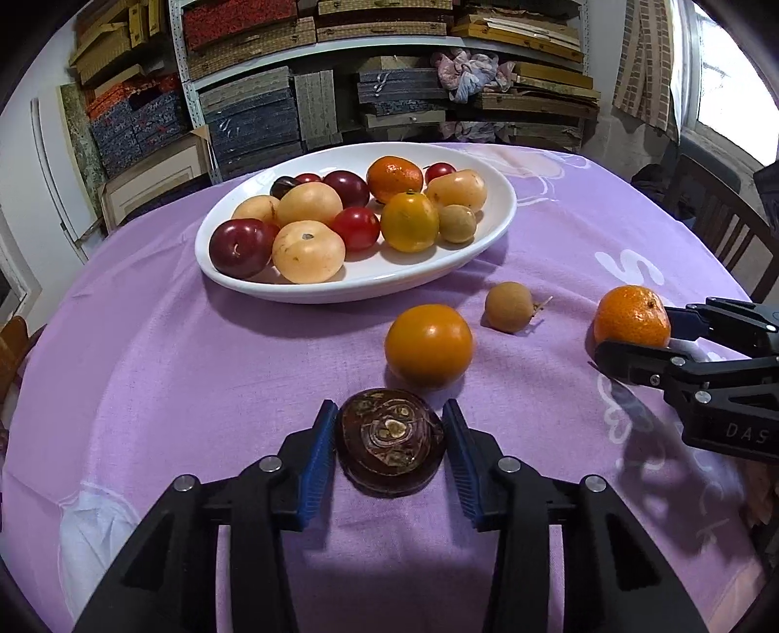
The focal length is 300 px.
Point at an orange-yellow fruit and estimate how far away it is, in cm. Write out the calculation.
Location: (429, 344)
Endpoints: (384, 346), (473, 346)
Span in pixels = 473 - 384 = 89 px
Actual span ≈ 3.7 cm
Distance = focal length · actual span / span in pixels = 300 · 3.7 / 89 = 12.5 cm
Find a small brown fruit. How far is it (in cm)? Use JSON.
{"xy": [510, 307], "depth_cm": 14.1}
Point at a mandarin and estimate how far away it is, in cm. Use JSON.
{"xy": [632, 318], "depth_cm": 11.3}
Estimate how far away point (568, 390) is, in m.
0.127
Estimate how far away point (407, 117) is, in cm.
104.3
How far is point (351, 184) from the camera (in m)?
0.206
